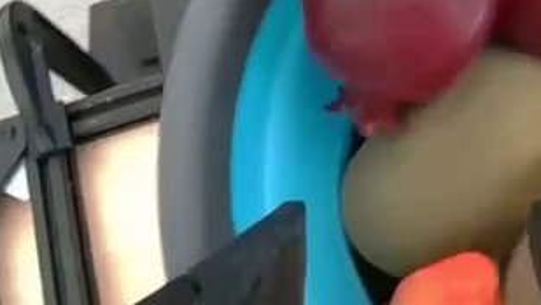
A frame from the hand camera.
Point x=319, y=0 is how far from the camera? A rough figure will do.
About 12cm.
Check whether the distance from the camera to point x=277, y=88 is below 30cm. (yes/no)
Yes.
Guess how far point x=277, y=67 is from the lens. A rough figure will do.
About 13cm.
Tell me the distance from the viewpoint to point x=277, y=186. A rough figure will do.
About 13cm.
